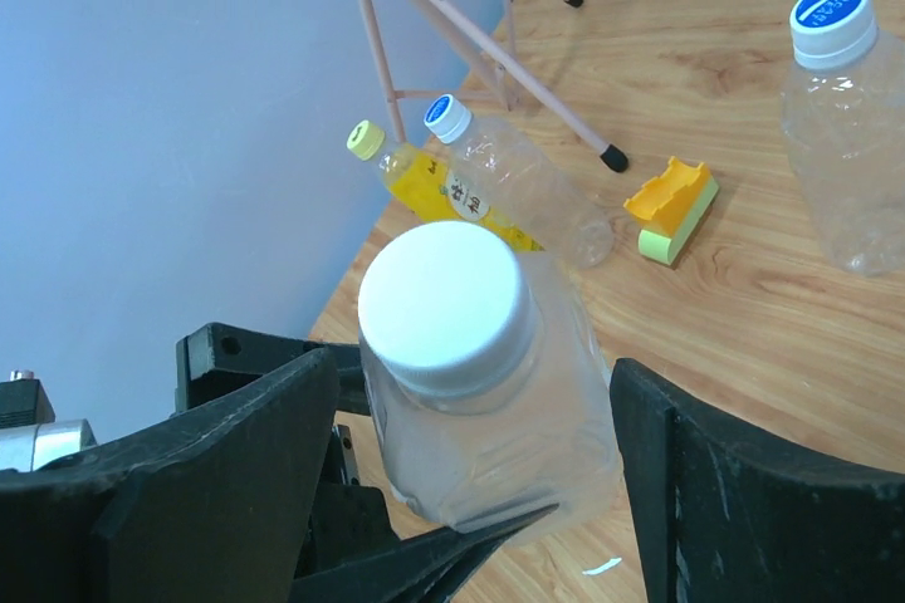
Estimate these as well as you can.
Switching sharp focus from the plain white cap seen at <441, 302> to the slim yellow bottle seen at <438, 195>, should the focus distance move farther or nearer?

Farther

If someone denied that the plain white cap seen at <441, 302> is farther from the camera than the yellow cap seen at <366, 138>, would they be right or wrong?

Right

